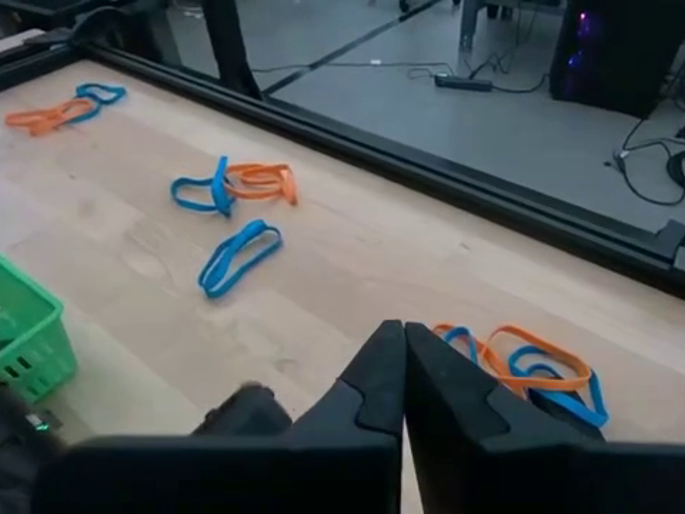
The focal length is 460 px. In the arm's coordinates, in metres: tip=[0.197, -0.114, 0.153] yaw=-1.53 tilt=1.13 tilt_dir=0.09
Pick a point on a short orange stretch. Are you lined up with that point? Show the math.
Short orange stretch: pixel (505, 329)
Spot straight below the gripper: below the picture
Offset right in the picture ~ 0.064 m
Offset up in the picture ~ 0.111 m
Picture right, in the arm's axes = (cos(yaw), sin(yaw)) = (cos(-1.53), sin(-1.53)) = (0.041, -0.999)
Picture up, in the arm's axes = (-sin(yaw), cos(yaw)) = (0.999, 0.041)
Move = offset right * picture right + offset up * picture up = 0.064 * (0.041, -0.999) + 0.111 * (0.999, 0.041) = (0.114, -0.059) m
Target = tip + move = (0.197, -0.114) + (0.114, -0.059) = (0.311, -0.173) m
Distance to move = sqrt(0.114**2 + (-0.059)**2) = 0.128 m
Lined up (within 0.02 m)? 0.128 >= 0.02, so no
